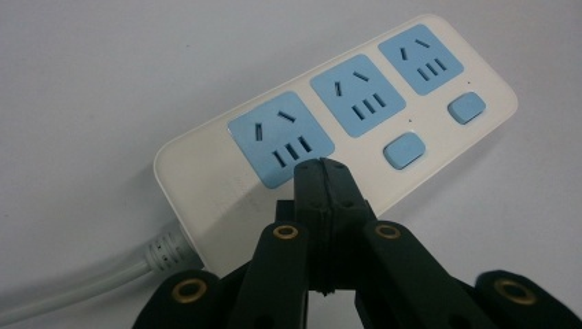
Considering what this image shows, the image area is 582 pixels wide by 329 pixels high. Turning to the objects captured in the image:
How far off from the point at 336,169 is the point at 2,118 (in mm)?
166

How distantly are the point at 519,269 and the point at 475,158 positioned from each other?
0.200 feet

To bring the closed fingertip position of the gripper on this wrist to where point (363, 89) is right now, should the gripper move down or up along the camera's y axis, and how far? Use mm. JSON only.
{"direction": "up", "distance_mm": 42}

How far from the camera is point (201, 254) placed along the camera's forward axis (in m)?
0.108

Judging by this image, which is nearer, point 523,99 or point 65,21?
point 65,21

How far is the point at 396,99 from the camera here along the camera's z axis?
138mm

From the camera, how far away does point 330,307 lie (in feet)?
0.441

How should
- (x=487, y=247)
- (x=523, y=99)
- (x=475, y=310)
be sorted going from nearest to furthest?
(x=475, y=310), (x=487, y=247), (x=523, y=99)

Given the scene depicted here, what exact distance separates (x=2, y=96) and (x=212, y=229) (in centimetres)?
13.5

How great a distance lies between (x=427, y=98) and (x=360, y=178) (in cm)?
5.5

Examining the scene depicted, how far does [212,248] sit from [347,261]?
0.056 m

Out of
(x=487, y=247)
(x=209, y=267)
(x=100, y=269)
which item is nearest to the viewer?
(x=209, y=267)

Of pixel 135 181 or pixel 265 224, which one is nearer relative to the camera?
pixel 265 224

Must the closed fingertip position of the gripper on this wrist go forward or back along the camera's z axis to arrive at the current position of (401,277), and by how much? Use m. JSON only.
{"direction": "back", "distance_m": 0.059}

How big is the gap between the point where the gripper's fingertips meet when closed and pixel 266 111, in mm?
39

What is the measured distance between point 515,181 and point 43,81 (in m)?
0.261

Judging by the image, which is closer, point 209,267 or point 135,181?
point 209,267

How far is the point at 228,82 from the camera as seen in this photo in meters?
0.166

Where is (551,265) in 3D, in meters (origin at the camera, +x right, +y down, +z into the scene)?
(0.135, 0.052, 0.153)

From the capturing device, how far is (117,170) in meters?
0.143

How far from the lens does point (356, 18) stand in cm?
19.3

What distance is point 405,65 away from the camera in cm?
14.6

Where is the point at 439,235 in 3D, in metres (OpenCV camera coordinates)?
(0.076, 0.036, 0.152)

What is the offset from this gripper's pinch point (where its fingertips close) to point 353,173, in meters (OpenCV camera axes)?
(0.016, -0.004, 0.011)

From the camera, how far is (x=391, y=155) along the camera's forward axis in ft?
0.418

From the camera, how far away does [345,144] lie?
0.128 m

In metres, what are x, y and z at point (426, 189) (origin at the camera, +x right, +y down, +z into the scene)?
(0.072, 0.013, 0.159)
